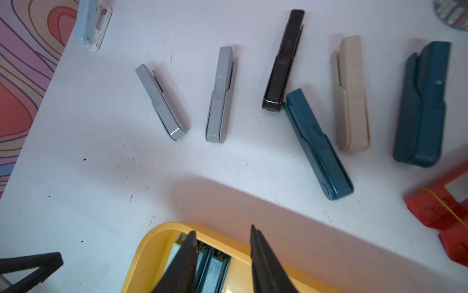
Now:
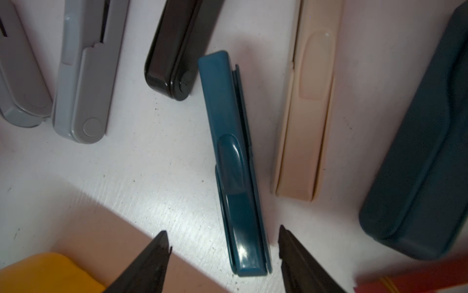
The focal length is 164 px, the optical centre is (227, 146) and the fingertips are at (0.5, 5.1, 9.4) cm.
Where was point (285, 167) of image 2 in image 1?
[351, 132]
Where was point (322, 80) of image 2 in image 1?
[360, 91]
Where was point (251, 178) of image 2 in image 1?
[329, 143]
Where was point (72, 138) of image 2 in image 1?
[217, 140]
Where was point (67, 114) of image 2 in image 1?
[217, 126]
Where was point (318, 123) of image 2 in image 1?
[363, 109]
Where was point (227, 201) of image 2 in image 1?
[319, 153]
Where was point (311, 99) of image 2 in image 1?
[357, 99]
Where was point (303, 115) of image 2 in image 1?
[354, 106]
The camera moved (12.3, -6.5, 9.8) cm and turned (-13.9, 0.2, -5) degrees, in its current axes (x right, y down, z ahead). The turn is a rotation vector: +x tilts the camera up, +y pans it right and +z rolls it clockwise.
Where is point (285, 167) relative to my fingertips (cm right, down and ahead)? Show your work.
Match in image 1: (351, 132)
Lens distortion: small
Corrected for the turn = (351, 132) rotated by (13.9, -0.2, 5) degrees = (358, 102)
Parallax in x = 358 - 285 = 73 px
Pixels from centre = 358 - 227 = 131 px
Depth = (focal length × move right - pixels from centre × move ahead) / parallax = (164 × 12.3 - 131 × 9.8) / 73 = (2017.2 - 1283.8) / 73 = 733.4 / 73 = 10.0 cm
Right of the camera = (x - centre x) × depth / focal length = (285 - 227) × 10.0 / 164 = 3.5 cm
Down from the camera = (y - centre y) × depth / focal length = (167 - 146) × 10.0 / 164 = 1.3 cm
Offset = (right, down, depth) - fingertips = (3.5, 1.3, 10.0) - (0.5, 5.1, 9.4) = (3.0, -3.8, 0.6) cm
Between the fingers? no
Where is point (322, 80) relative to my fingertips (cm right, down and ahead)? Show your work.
Match in image 1: (360, 91)
Lens distortion: small
Corrected for the turn = (360, 91) rotated by (13.9, -0.2, 5) degrees = (381, 56)
Parallax in x = 381 - 322 = 59 px
Pixels from centre = 381 - 227 = 154 px
Depth = (focal length × move right - pixels from centre × move ahead) / parallax = (164 × 12.3 - 154 × 9.8) / 59 = (2017.2 - 1509.2) / 59 = 508 / 59 = 8.6 cm
Right of the camera ≈ 5.0 cm
Down from the camera ≈ -3.2 cm
Offset = (right, down, depth) - fingertips = (5.0, -3.2, 8.6) - (0.5, 5.1, 9.4) = (4.5, -8.3, -0.8) cm
Between the fingers? no
